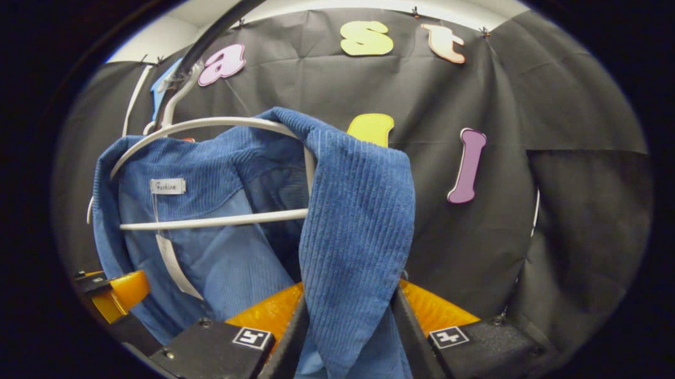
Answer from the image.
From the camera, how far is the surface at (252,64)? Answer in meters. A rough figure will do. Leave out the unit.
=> 0.55
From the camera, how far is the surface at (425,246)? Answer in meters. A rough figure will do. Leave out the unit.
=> 0.60
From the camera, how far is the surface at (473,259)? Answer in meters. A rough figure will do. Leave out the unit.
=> 0.56
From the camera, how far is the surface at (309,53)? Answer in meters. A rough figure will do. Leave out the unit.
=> 0.55
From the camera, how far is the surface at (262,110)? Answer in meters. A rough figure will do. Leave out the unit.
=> 0.56
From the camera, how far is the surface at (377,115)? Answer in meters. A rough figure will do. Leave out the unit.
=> 0.56
